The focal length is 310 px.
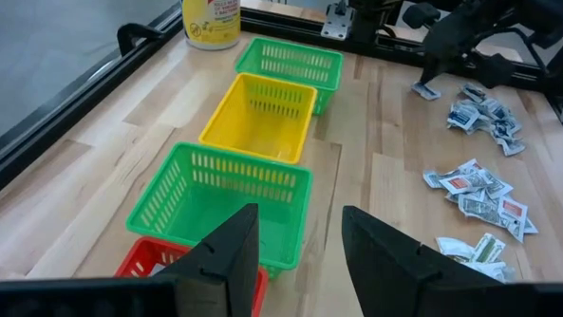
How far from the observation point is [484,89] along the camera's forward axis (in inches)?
23.00

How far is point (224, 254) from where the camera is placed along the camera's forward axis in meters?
0.068

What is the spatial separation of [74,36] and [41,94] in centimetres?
72.6

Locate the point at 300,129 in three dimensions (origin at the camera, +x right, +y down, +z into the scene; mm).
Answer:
(25, -39, 417)

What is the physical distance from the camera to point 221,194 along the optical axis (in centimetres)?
35.5

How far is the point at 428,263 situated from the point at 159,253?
0.243 meters

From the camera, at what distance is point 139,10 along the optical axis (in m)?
2.668

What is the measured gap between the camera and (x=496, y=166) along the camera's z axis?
0.440 meters

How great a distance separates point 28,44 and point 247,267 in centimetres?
285.4

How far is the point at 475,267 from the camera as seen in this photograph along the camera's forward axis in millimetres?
308

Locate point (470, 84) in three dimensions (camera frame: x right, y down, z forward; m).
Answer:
(0.358, -0.140, 0.588)

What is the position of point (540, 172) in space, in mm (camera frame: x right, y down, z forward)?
(370, 20, 442)

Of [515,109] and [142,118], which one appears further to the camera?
[515,109]

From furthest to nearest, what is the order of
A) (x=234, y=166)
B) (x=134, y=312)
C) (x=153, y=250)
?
(x=234, y=166)
(x=153, y=250)
(x=134, y=312)

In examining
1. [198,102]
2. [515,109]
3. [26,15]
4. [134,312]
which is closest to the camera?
[134,312]

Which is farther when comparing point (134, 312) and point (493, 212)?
point (493, 212)

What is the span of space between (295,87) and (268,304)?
278 mm

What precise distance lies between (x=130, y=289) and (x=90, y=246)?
0.325m

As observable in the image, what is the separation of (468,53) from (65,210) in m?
0.588

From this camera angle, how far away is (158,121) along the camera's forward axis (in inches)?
17.11

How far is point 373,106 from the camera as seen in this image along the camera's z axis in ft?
1.679

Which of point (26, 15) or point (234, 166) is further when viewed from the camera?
point (26, 15)

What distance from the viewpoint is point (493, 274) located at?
30.1 centimetres
